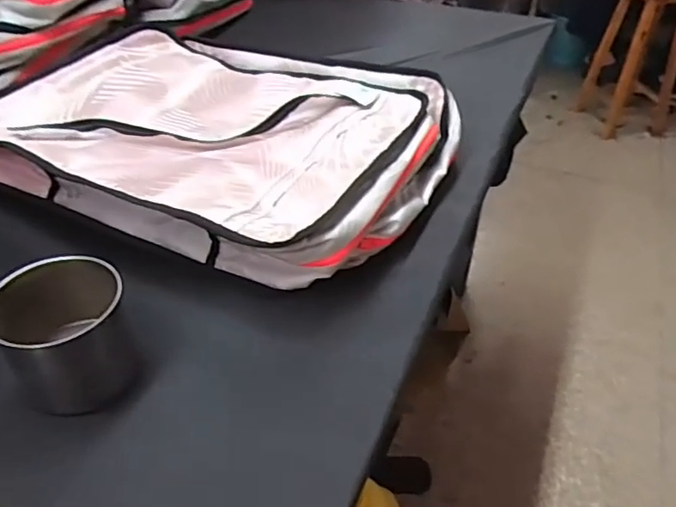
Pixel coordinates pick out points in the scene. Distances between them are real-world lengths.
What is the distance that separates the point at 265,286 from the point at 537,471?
0.921 meters

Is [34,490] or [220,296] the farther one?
[220,296]

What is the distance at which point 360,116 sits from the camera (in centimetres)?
71.9

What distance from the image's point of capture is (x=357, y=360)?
0.605 meters

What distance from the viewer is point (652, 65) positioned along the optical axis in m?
2.386

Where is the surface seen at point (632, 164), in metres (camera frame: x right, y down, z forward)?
(1.125, -0.339, 2.165)

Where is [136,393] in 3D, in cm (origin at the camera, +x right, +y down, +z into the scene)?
(-17.6, 12.1, 50.3)

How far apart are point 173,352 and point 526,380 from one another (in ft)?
3.543

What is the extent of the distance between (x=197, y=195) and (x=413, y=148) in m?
0.255

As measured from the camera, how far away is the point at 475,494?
3.924 ft

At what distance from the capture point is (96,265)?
1.612 feet

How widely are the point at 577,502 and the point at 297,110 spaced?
99.1 centimetres

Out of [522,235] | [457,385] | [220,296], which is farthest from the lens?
[522,235]

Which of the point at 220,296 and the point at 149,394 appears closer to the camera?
the point at 149,394

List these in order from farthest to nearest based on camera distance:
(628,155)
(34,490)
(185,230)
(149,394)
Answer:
(628,155), (185,230), (149,394), (34,490)

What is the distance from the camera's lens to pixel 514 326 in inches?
60.59

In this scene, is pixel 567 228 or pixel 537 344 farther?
pixel 567 228

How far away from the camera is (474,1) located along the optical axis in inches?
103.13

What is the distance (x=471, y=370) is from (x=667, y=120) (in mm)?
1623

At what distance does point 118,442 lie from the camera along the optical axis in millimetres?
479

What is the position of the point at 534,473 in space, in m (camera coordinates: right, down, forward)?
(0.422, 0.473, 1.221)

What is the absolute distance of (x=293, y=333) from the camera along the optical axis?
57.5 centimetres

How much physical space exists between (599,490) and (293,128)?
1007 mm
